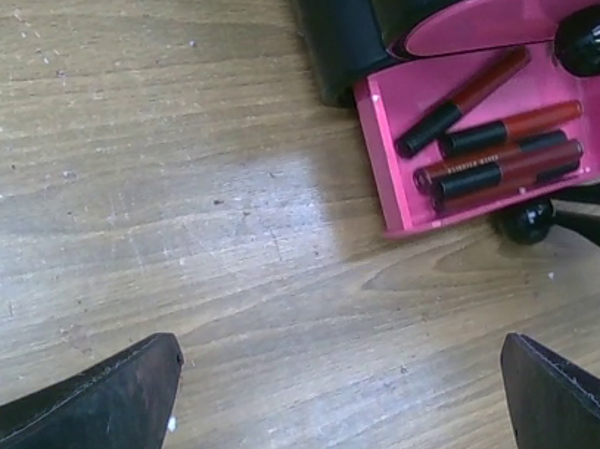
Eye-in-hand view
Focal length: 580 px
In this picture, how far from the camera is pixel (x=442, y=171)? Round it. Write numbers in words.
twenty-nine centimetres
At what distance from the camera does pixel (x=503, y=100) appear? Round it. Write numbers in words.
thirty-three centimetres
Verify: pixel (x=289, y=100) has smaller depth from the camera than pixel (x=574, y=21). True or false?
false
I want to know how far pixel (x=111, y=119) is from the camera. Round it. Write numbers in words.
twenty-seven centimetres
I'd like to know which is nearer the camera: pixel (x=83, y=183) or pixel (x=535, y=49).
pixel (x=83, y=183)
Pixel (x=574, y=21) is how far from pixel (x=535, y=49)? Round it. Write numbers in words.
ten centimetres
